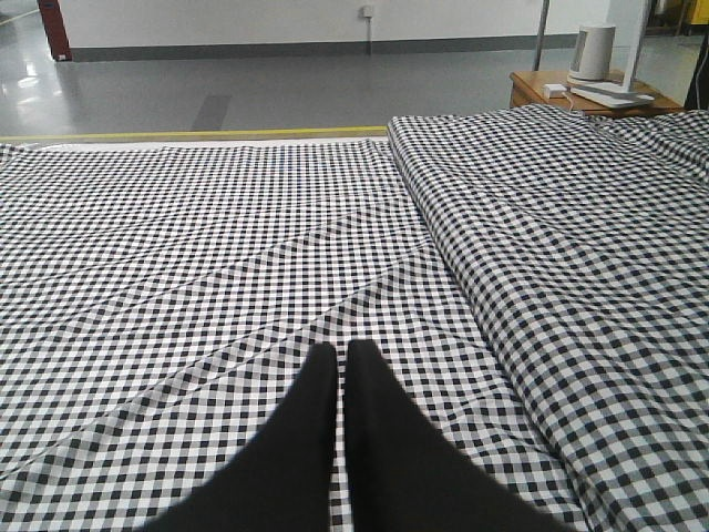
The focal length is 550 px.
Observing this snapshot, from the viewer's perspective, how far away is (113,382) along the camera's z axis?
71.4 centimetres

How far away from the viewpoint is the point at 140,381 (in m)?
0.71

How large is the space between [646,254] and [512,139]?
1.646 ft

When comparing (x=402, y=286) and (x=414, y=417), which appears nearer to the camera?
(x=414, y=417)

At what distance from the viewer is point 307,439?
0.08 meters

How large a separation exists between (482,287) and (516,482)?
0.28 metres

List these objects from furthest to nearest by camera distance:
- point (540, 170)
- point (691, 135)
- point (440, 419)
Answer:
point (691, 135) → point (540, 170) → point (440, 419)

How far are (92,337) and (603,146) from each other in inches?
39.97

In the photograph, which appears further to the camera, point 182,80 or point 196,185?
point 182,80

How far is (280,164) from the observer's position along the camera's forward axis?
52.81 inches

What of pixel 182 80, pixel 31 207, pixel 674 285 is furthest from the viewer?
pixel 182 80

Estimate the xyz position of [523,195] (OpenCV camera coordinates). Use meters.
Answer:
(0.327, -0.089, 0.993)

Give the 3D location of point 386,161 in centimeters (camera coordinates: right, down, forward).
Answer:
(10.7, -20.6, 135.0)

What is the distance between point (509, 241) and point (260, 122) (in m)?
2.58

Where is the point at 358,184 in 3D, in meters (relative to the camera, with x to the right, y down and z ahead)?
(0.035, -0.136, 1.232)

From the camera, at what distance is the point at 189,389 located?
698 mm

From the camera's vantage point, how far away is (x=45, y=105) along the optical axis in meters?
3.58

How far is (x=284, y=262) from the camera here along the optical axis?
956 mm

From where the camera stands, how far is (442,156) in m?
1.18

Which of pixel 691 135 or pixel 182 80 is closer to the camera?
pixel 691 135

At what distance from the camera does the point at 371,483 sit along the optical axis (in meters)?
0.07

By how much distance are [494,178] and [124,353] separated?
0.73 metres

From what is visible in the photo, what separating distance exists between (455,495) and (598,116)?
1.61 meters
